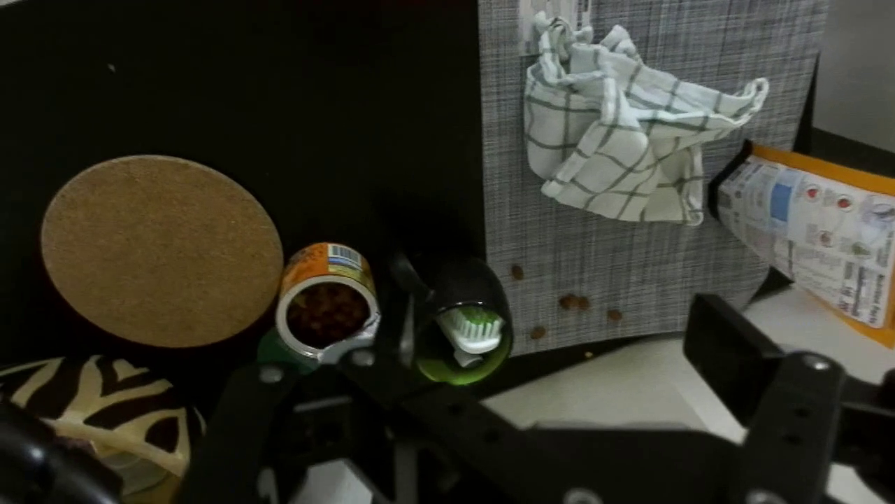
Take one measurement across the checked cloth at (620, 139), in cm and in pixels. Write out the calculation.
Actual size ≈ 12.7 cm
Edge pixels: (594, 212), (647, 66)
Apparent size = √((647 − 594)² + (212 − 66)²) = 155 px
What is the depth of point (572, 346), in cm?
60.0
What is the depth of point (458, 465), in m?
0.081
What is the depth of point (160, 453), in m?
0.351
